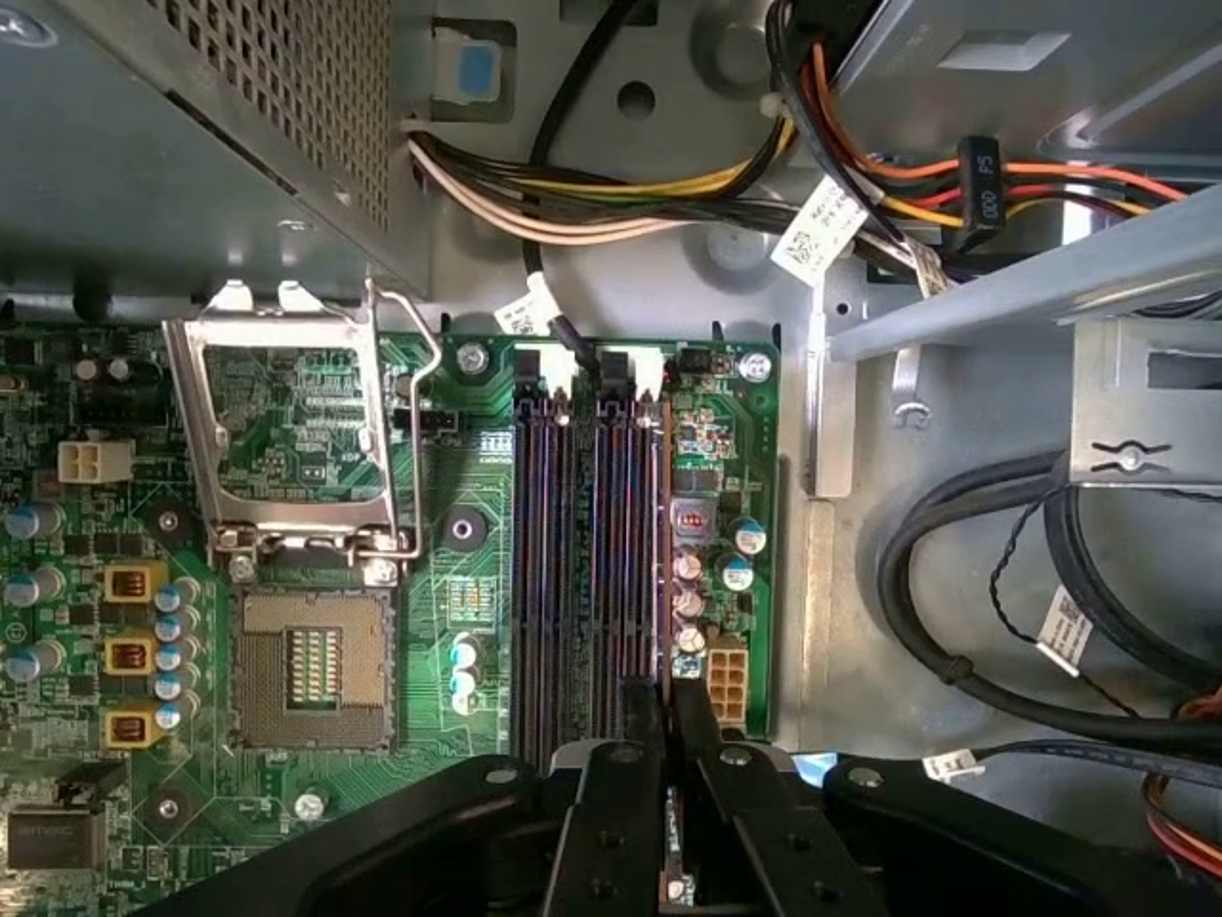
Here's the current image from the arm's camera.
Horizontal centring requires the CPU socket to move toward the right.
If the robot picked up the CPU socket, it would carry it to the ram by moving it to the right in the frame.
